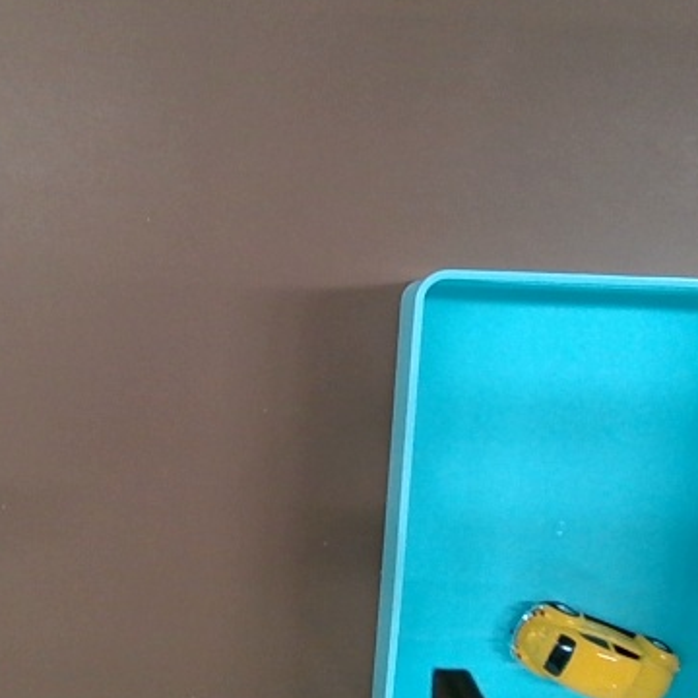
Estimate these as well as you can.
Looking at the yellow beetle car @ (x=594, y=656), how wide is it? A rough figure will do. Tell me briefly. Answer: My estimate is 0.05 metres.
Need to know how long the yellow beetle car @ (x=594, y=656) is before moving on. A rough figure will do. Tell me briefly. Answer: I'd put the yellow beetle car @ (x=594, y=656) at 0.10 metres.
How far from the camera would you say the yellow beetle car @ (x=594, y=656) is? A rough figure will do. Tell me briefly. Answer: I'd estimate 0.45 metres.
